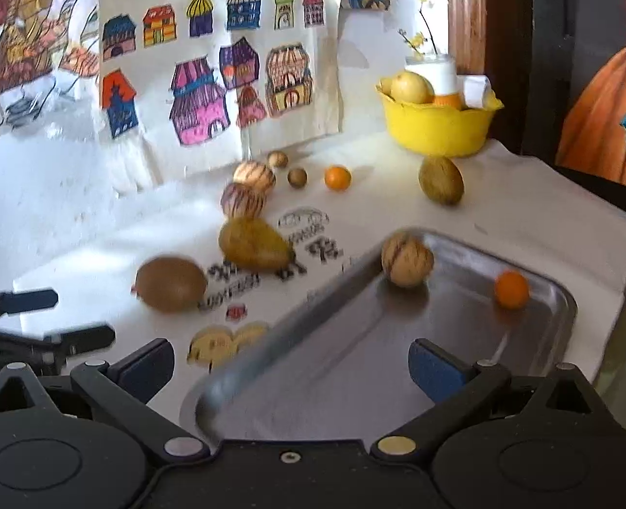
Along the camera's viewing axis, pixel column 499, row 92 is 59 cm out.
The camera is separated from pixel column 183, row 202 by 46 cm.
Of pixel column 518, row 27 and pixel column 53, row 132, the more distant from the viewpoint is pixel column 518, row 27.
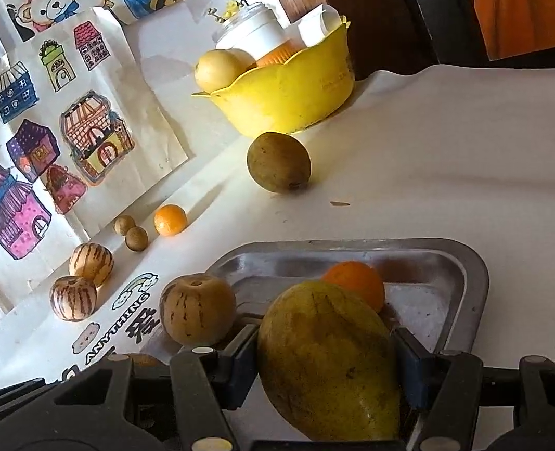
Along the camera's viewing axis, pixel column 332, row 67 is 41 cm out.
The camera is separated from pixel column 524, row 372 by 7 cm.
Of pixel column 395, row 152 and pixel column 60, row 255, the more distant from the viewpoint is pixel column 60, row 255.
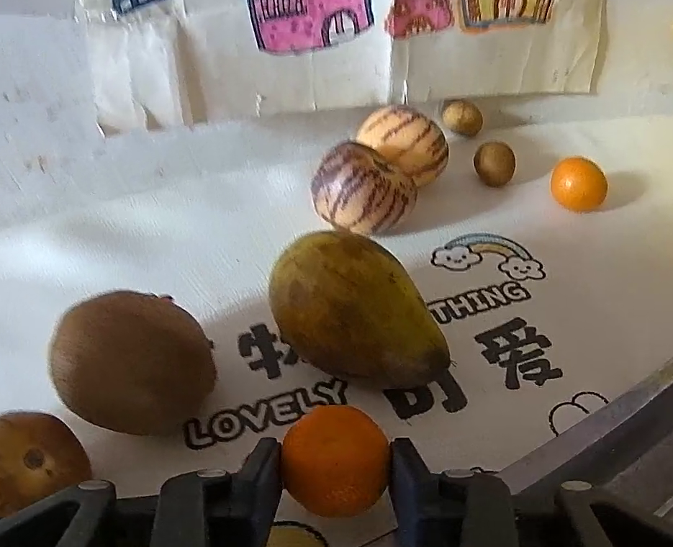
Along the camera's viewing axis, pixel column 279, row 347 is 22 cm out.
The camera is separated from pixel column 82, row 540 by 7 cm.
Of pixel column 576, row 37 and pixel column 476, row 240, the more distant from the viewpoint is pixel column 576, row 37.
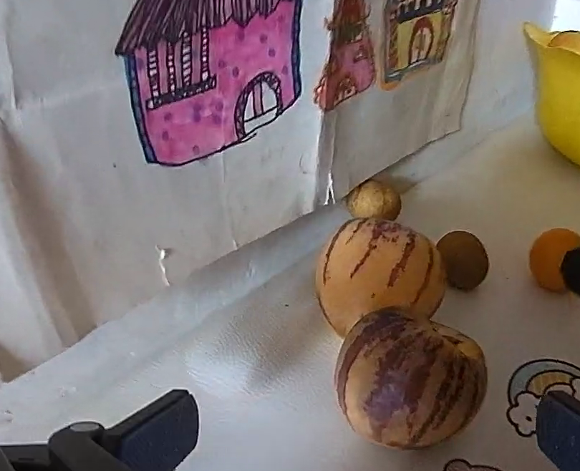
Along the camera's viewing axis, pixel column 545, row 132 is 39 cm out.
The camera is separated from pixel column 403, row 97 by 27 cm.
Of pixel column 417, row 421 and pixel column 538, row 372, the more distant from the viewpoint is pixel column 538, row 372.
